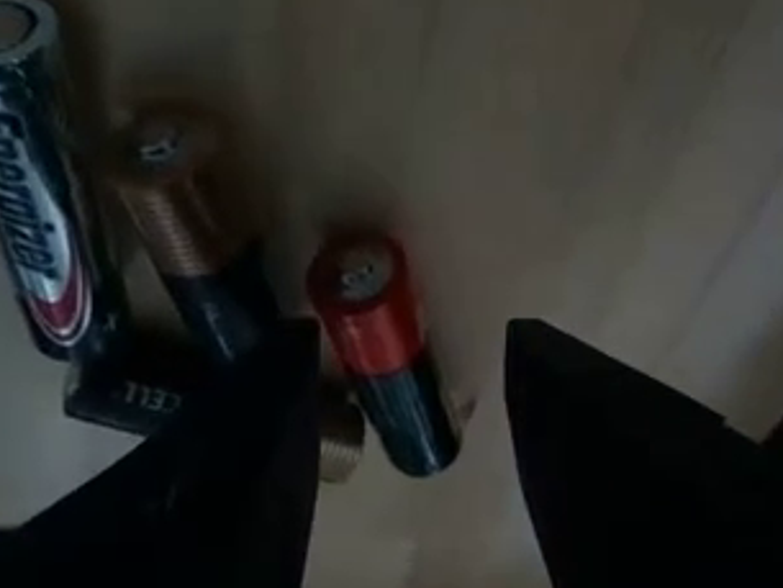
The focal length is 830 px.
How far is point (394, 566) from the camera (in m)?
0.21
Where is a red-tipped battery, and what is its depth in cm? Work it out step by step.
Location: (363, 296)
Edge pixels: (345, 366), (424, 343)
Apparent size = √((424 − 345)² + (366 − 343)²) = 82 px
Physical size ≈ 1.2 cm
Depth = focal length × physical size ÷ apparent size = 830 × 1.2 ÷ 82 = 12.1 cm
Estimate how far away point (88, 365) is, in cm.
12.0
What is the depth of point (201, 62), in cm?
10.0
